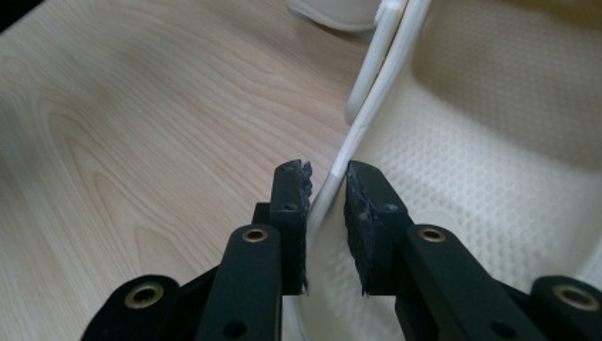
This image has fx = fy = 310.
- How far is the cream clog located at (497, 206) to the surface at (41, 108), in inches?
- Approx. 13.1 in.
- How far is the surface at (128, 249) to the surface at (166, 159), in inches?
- Approx. 2.3 in.
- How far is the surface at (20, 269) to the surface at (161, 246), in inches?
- Approx. 3.8 in.
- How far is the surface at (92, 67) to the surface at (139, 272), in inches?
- Approx. 7.7 in.
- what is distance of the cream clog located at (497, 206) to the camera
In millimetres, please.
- Approx. 139 mm.
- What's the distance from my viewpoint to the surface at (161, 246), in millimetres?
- Approx. 172 mm.
